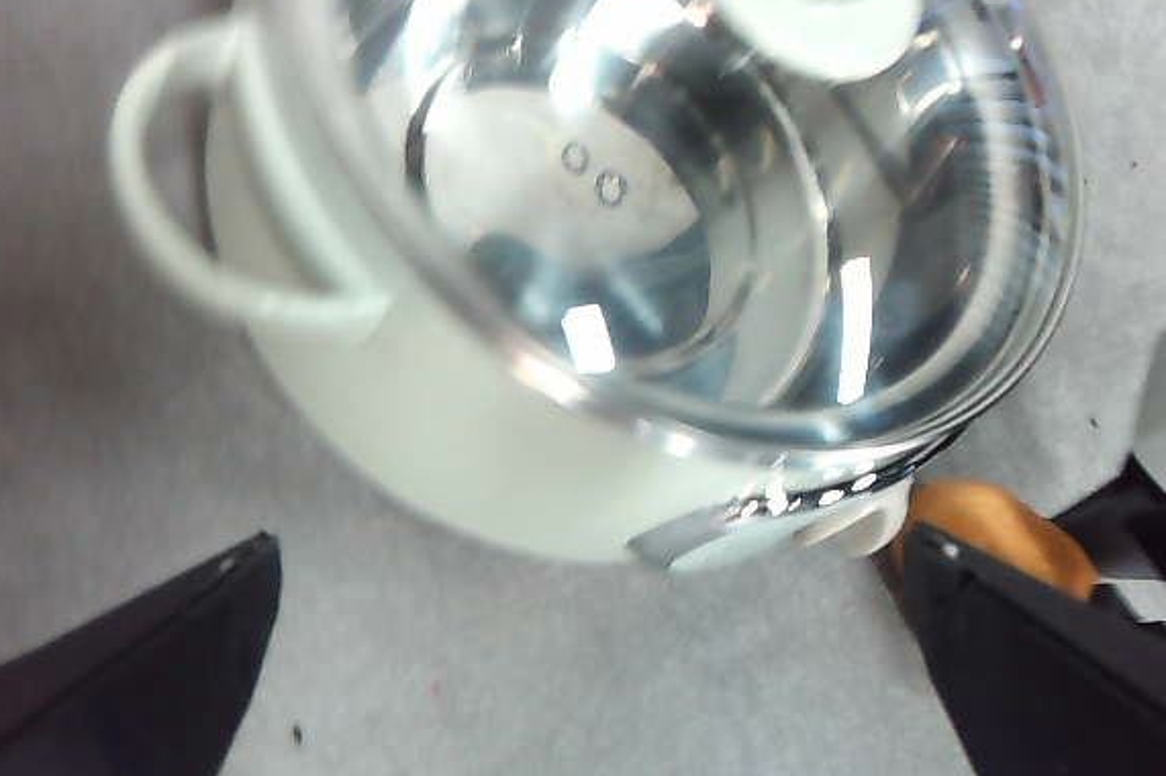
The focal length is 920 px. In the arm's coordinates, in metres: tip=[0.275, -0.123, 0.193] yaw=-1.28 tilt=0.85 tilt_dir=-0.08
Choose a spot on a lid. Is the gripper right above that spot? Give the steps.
Lid: pixel (703, 143)
Spot straight below the gripper: (368, 682)
Offset right in the picture ~ 0.107 m
Offset up in the picture ~ 0.208 m
Picture right, in the arm's axes = (cos(yaw), sin(yaw)) = (cos(-1.28), sin(-1.28)) = (0.287, -0.958)
Picture up, in the arm's axes = (-sin(yaw), cos(yaw)) = (0.958, 0.287)
Move = offset right * picture right + offset up * picture up = 0.107 * (0.287, -0.958) + 0.208 * (0.958, 0.287) = (0.230, -0.043) m
New position = tip + move = (0.275, -0.123) + (0.230, -0.043) = (0.505, -0.166) m
Length of the move = sqrt(0.230**2 + (-0.043)**2) = 0.234 m
Lined up (within 0.02 m)? 0.234 >= 0.02, so no
